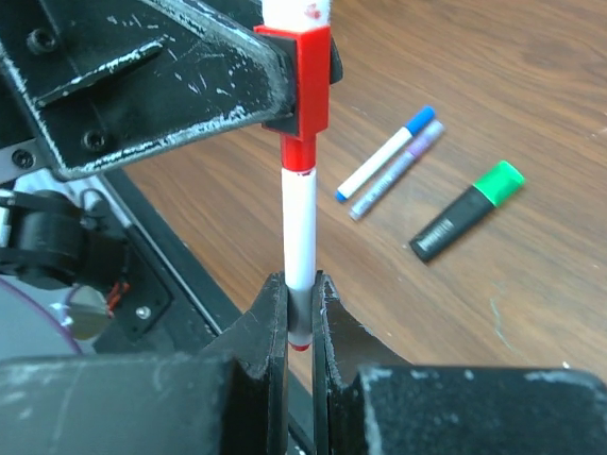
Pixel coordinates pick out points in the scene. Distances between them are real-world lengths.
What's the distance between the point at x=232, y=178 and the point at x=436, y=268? 25.0 cm.
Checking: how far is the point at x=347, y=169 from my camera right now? 42.3 cm.
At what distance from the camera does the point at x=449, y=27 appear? 42.2 cm.
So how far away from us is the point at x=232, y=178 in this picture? 48.3 cm.
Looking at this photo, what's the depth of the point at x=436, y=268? 35.8 cm.
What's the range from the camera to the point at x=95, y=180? 57.5 cm.
